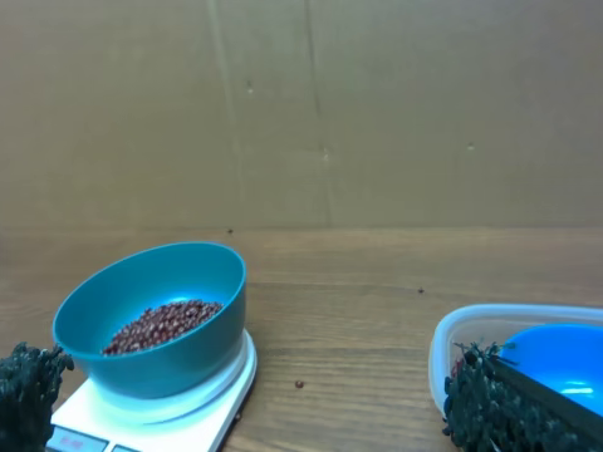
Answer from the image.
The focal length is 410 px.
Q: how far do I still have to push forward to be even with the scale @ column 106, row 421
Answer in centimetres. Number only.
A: 16.1
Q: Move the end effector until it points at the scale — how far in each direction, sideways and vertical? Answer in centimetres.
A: left 12.7 / down 21.2
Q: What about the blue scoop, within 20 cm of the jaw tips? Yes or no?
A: no
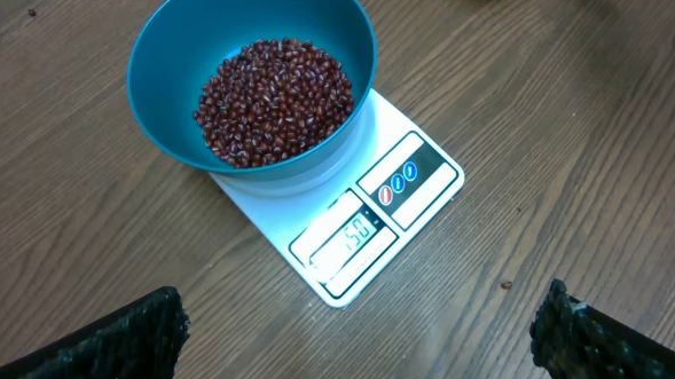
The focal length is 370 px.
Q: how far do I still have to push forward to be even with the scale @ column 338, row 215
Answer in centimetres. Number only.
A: 17.9
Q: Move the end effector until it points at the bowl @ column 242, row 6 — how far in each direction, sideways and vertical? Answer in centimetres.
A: left 10.0 / up 6.5
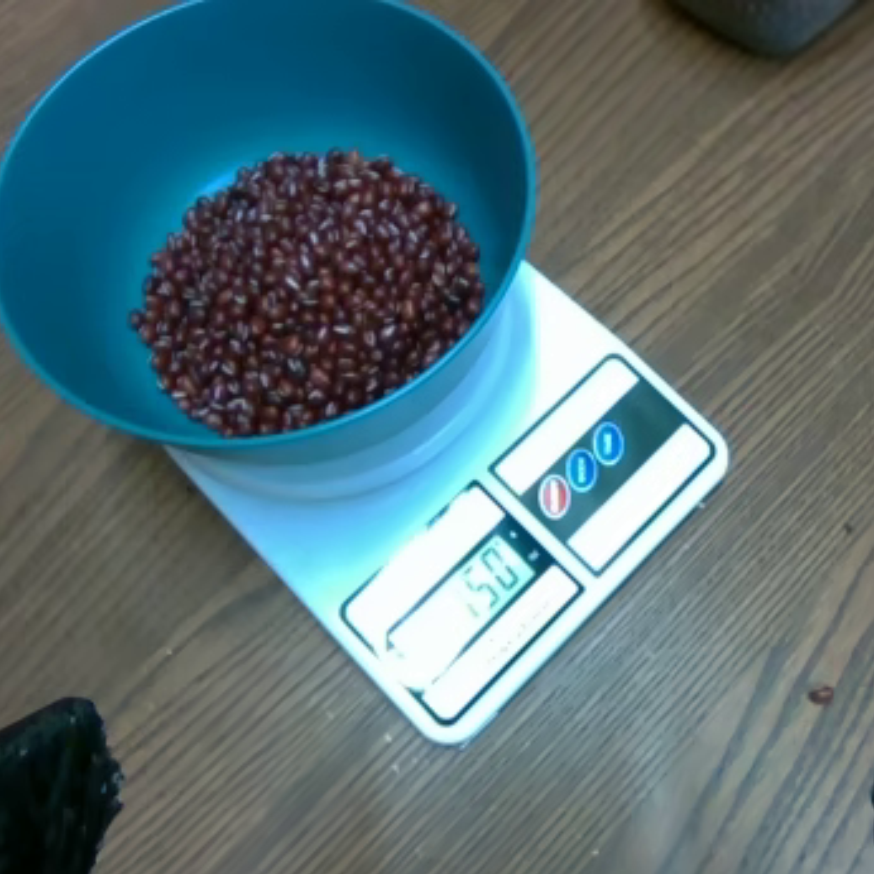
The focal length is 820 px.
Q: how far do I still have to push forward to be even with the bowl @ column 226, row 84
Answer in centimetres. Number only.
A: 25.4
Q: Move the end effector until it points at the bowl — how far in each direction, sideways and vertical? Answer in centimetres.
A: left 10.5 / up 6.3
